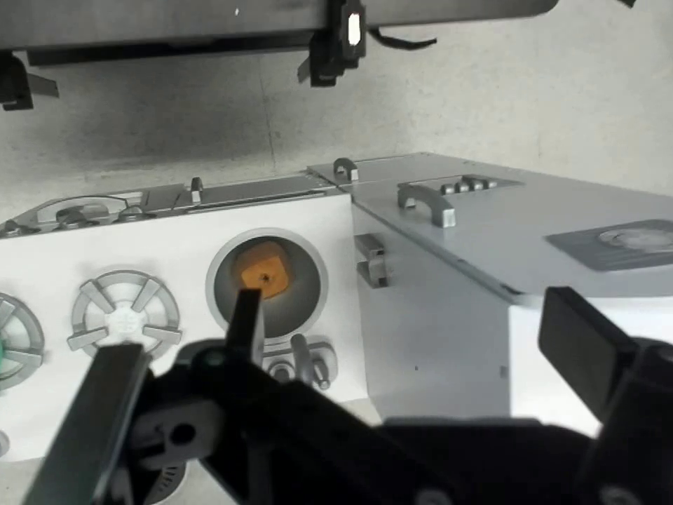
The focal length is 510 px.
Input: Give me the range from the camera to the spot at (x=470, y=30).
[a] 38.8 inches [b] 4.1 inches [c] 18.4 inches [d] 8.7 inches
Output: a
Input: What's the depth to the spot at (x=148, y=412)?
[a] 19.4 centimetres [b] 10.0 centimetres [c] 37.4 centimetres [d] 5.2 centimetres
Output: b
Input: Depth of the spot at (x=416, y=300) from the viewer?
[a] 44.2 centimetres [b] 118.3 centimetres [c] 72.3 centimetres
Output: a
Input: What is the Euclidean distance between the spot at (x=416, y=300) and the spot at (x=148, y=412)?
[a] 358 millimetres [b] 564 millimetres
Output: a
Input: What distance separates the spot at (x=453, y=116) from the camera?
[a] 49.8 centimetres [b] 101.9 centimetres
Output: b
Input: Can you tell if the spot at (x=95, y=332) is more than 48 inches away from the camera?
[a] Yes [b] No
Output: b
